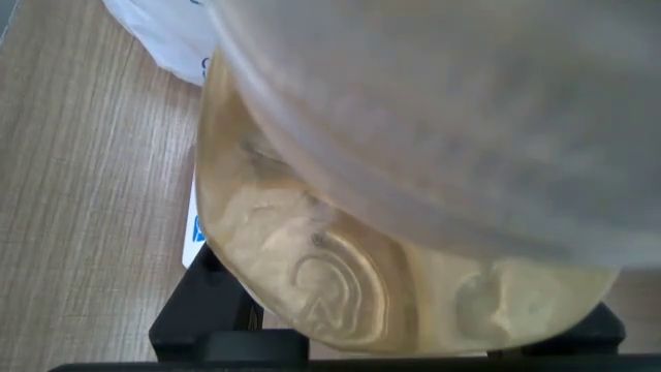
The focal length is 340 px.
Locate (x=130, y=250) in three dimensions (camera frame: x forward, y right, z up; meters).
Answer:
(0.209, -0.123, -0.041)

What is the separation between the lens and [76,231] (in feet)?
0.63

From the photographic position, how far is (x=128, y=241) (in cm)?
20.9

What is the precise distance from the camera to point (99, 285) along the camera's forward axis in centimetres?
19.4

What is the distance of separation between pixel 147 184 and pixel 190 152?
4.0cm

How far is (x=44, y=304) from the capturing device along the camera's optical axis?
0.18m

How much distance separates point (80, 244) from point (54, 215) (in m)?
0.02

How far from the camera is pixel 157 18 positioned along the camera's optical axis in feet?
0.69

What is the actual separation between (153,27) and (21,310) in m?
0.17

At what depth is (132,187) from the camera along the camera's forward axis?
0.714 ft

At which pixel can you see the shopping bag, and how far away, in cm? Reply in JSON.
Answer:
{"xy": [155, 30], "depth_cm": 21.6}

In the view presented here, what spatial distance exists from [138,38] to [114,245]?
13.7cm

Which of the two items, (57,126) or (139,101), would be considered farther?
(139,101)

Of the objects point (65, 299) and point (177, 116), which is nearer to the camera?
point (65, 299)

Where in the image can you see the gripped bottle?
(414,207)

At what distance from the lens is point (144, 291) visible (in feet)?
0.68

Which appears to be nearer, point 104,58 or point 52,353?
point 52,353

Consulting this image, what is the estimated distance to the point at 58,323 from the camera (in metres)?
0.18

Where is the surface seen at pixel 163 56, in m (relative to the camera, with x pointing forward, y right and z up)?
(0.227, -0.112, 0.086)
